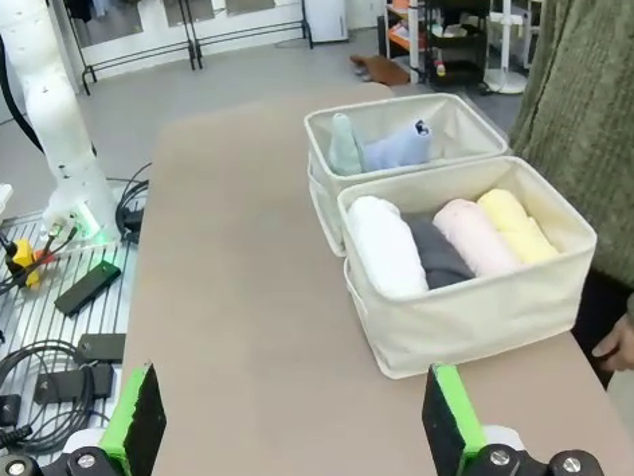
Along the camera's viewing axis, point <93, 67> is 4.05 m out.
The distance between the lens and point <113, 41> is 3.99 m.
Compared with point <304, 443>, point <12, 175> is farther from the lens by 2.40 m.
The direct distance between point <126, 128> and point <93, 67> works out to 1.42 m.
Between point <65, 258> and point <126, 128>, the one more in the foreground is point <65, 258>.
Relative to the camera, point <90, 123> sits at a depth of 3.37 m.
